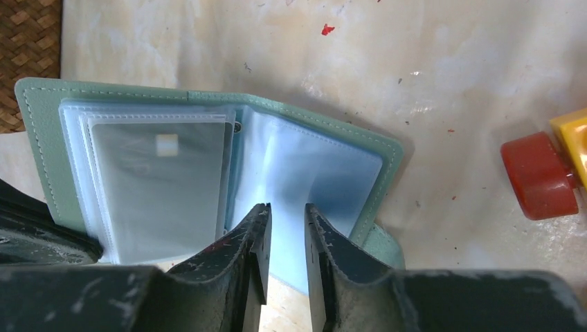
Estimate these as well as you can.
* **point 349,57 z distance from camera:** 14 cm
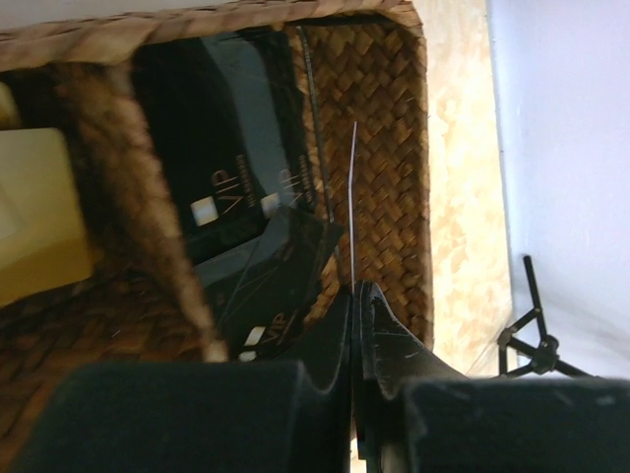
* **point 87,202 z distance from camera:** 17 cm
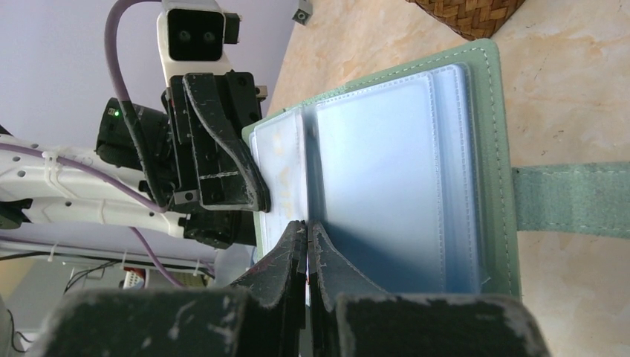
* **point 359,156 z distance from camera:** 13 cm
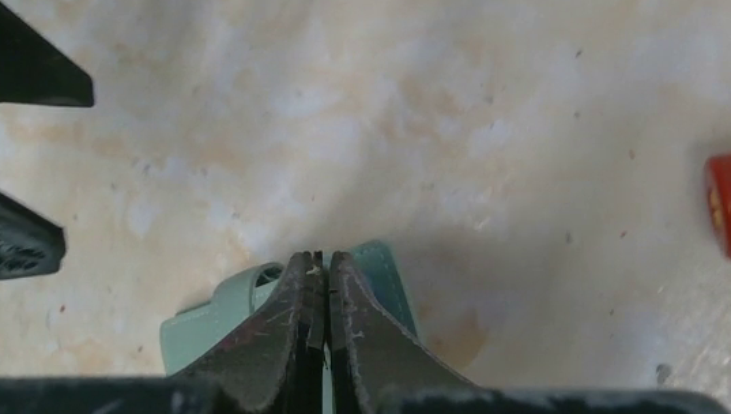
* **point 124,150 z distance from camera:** 24 cm
